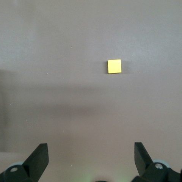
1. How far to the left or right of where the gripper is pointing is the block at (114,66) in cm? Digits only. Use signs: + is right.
6.8
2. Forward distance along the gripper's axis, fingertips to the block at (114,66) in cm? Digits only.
41.5
